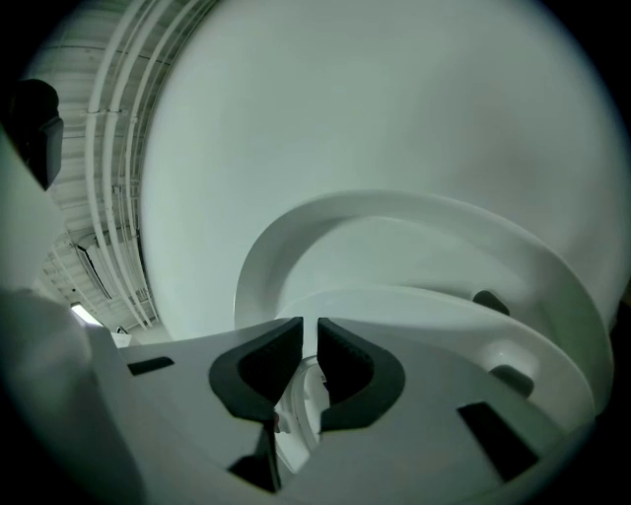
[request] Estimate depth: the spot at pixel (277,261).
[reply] Approximately 7.1 inches.
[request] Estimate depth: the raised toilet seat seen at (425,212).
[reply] Approximately 3.9 inches.
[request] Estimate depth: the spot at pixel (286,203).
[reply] Approximately 6.6 inches.
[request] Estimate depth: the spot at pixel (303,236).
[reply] Approximately 6.4 inches.
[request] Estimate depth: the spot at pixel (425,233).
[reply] Approximately 4.0 inches.
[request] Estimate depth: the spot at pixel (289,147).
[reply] Approximately 6.2 inches.
